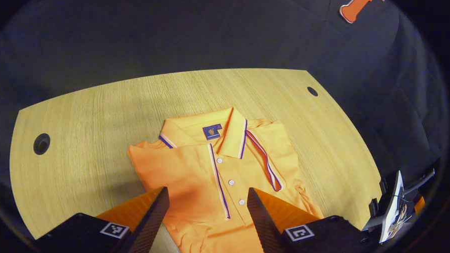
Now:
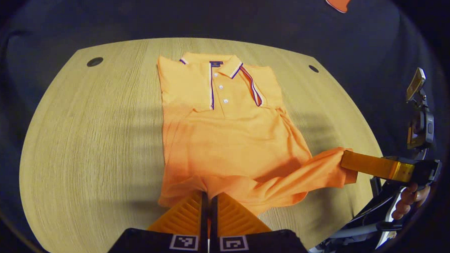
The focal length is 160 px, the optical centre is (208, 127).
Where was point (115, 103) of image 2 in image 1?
hidden
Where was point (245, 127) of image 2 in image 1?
hidden
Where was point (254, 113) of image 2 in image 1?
hidden
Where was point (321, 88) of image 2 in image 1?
[328, 117]
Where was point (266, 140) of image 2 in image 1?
hidden
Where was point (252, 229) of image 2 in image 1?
on the gripper
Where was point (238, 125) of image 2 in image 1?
hidden
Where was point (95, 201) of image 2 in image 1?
out of view
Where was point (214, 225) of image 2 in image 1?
on the gripper
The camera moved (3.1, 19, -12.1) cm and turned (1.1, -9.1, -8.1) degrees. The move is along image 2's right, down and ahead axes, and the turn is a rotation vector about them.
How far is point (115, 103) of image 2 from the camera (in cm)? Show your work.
Same point in image 1: hidden, so can't triangulate
Depth ~ 29.4 cm
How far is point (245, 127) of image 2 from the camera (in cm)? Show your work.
Same point in image 1: hidden, so can't triangulate
Depth ~ 30.4 cm
